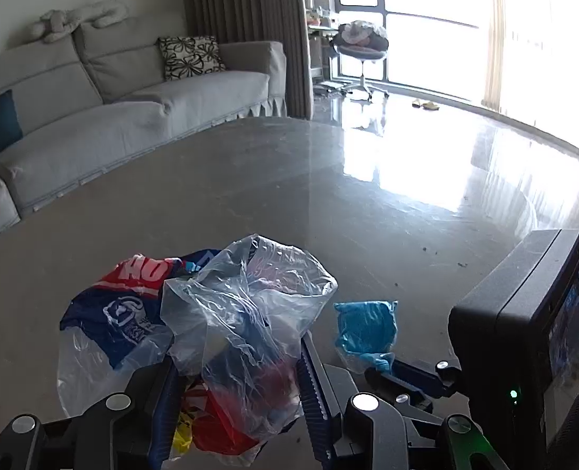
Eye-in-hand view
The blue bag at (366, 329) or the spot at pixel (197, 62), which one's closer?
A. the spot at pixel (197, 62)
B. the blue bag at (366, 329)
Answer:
B
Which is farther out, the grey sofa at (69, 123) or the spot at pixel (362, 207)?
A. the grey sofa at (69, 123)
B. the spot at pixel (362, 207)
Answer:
A
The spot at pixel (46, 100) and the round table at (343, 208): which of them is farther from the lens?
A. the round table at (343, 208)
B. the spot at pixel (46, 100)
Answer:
B
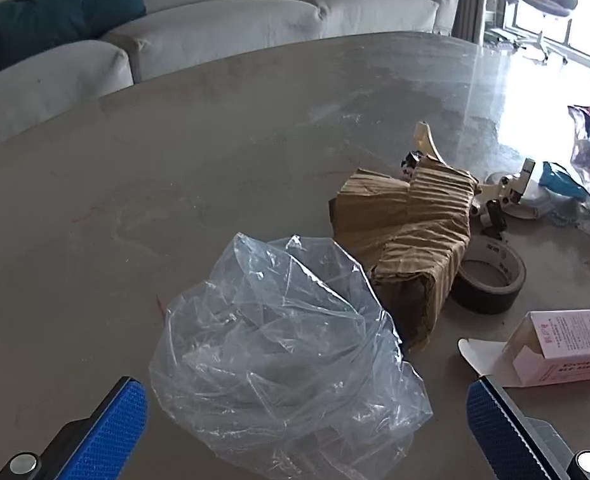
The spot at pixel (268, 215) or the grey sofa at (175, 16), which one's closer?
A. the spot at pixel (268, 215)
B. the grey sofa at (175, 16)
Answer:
A
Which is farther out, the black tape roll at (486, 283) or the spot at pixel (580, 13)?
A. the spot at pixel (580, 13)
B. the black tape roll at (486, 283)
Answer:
A
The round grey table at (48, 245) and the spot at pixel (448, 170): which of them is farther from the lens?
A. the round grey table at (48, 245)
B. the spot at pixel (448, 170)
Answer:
A
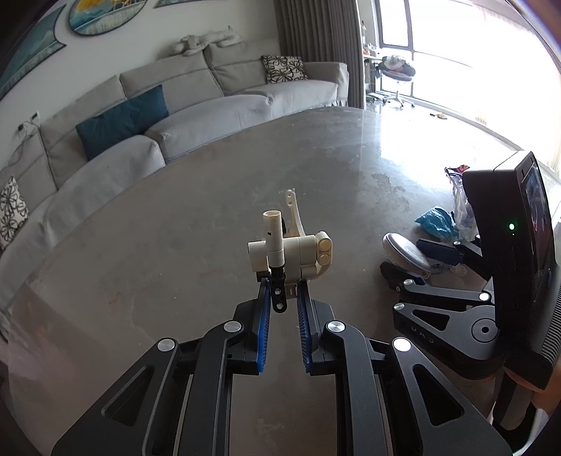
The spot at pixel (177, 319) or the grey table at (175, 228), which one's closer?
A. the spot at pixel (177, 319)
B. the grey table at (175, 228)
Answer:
A
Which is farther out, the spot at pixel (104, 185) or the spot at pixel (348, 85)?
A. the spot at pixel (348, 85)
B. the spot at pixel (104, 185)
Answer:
A
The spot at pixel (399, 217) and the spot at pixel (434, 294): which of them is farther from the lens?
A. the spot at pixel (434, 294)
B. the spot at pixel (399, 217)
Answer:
B
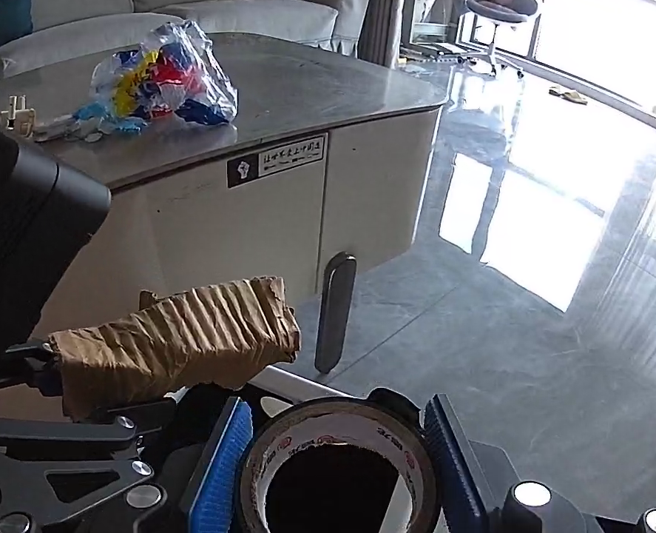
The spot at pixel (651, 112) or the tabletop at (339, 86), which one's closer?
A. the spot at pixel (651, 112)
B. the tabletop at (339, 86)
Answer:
B
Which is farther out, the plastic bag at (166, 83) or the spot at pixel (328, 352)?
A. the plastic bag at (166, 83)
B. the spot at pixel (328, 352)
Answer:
B
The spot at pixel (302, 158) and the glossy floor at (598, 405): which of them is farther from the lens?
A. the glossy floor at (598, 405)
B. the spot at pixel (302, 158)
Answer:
A
